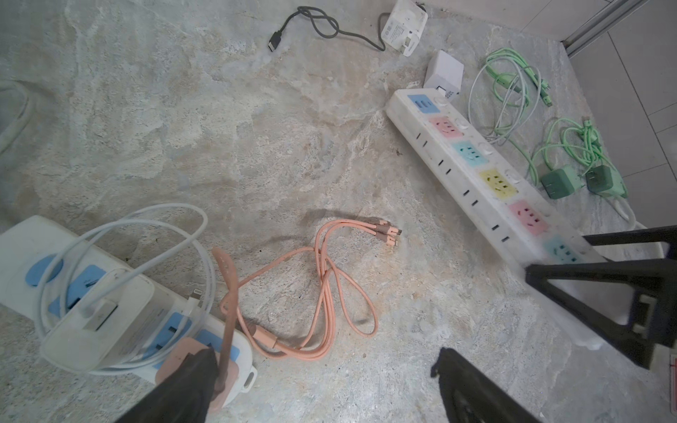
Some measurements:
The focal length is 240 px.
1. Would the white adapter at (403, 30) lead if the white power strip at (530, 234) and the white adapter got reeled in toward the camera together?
No.
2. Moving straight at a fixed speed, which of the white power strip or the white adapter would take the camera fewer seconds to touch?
The white power strip.
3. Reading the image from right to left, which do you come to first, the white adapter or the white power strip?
The white power strip.
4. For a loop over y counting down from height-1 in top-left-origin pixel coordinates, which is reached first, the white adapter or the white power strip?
The white power strip.
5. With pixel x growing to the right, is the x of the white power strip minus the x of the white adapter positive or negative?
Positive.
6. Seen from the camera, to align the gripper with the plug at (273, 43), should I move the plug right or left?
Right.
